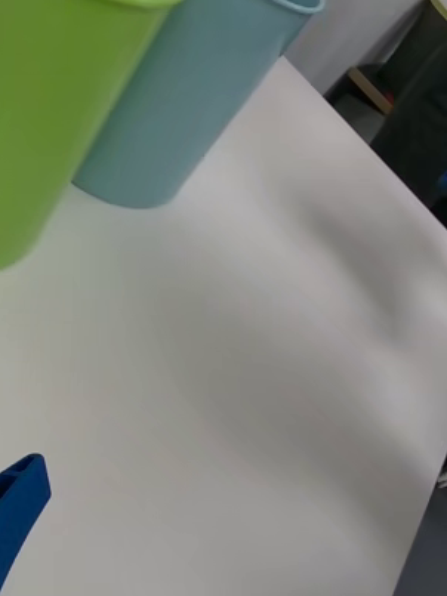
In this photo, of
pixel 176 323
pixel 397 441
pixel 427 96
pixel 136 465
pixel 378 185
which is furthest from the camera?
pixel 427 96

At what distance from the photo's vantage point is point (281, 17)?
39.4 cm

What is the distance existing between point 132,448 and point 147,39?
250 mm

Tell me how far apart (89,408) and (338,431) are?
223mm

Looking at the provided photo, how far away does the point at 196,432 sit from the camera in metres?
0.425

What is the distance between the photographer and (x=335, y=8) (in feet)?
3.637

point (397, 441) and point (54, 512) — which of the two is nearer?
point (54, 512)

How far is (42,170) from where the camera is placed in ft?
1.138

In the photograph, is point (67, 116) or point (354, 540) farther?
point (354, 540)

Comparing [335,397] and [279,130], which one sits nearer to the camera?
[335,397]

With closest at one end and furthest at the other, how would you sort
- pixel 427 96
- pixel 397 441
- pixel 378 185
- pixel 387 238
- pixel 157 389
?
pixel 157 389 < pixel 397 441 < pixel 387 238 < pixel 378 185 < pixel 427 96

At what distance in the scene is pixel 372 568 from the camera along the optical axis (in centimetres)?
43.7

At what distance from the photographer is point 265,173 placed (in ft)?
2.322

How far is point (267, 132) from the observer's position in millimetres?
775

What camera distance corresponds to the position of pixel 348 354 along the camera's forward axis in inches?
22.71

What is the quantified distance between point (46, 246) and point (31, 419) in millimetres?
147

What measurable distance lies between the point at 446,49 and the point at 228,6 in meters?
0.856

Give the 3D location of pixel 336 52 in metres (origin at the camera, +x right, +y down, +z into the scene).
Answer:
(0.261, -0.565, 1.318)

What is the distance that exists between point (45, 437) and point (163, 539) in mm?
97

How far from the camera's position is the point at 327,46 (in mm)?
1236

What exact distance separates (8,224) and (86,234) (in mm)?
118

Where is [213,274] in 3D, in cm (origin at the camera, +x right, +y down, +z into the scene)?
(-0.8, -2.2, 54.3)

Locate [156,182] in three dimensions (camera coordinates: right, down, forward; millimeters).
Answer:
(-57, -100, 511)
